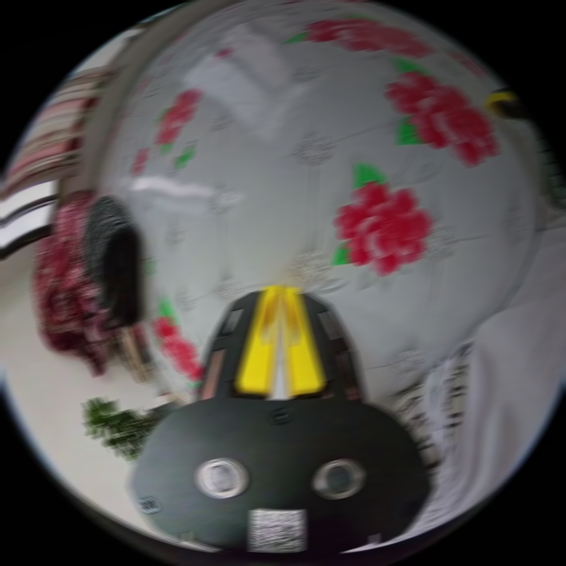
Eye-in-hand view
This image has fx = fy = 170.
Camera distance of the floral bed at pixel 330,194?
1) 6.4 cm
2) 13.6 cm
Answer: 2
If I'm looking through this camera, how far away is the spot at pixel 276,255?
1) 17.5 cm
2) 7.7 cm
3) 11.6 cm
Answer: 1
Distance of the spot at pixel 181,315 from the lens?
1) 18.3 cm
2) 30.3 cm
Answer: 2
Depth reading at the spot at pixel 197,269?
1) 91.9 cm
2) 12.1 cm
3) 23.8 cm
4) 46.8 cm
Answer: 3
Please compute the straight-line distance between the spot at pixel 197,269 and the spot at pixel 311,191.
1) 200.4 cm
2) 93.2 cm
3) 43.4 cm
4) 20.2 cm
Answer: 4
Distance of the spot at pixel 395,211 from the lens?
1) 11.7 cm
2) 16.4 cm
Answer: 1
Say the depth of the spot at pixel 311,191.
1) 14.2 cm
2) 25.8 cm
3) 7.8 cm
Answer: 1
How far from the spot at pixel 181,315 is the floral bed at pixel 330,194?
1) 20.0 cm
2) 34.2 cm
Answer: 2
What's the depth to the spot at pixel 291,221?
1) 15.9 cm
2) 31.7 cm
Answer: 1
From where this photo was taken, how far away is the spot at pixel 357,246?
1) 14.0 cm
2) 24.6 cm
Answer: 1
